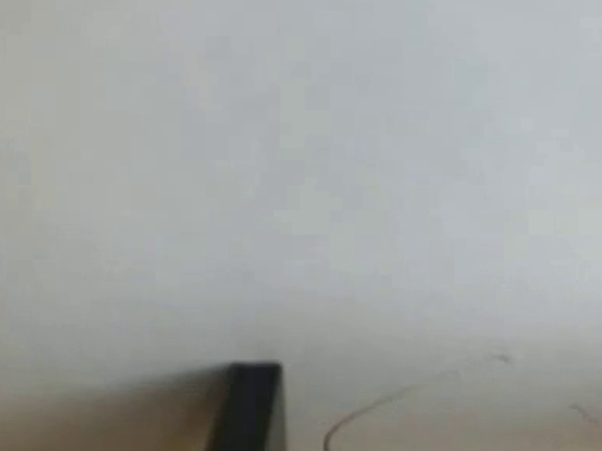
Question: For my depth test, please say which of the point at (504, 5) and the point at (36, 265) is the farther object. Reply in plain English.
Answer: In terms of distance to the camera, between the point at (504, 5) and the point at (36, 265) the larger belongs to the point at (36, 265).

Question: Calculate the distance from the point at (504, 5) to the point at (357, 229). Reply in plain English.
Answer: Measured point to point, the point at (504, 5) and the point at (357, 229) are 1.4 inches apart.

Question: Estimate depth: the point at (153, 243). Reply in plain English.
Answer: Relative to the camera, the point at (153, 243) sits at a depth of 5.7 inches.

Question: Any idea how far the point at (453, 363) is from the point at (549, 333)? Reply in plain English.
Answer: The distance from the point at (453, 363) to the point at (549, 333) is 0.6 inches.

